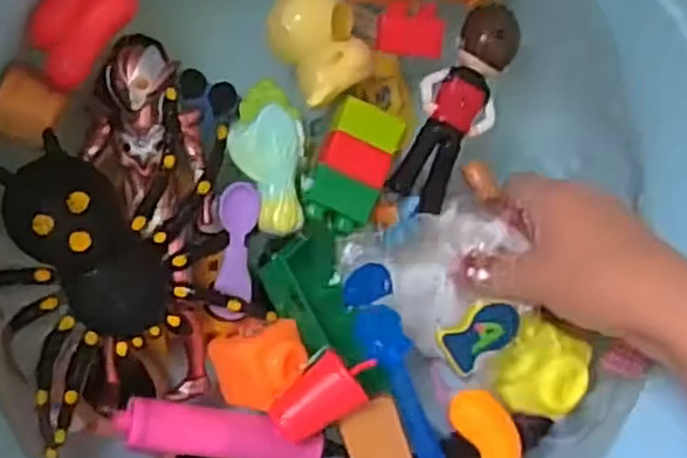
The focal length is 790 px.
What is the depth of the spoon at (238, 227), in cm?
39.1
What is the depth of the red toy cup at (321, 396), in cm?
38.1
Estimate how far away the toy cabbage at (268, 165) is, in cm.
40.1
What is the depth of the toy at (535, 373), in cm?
40.5
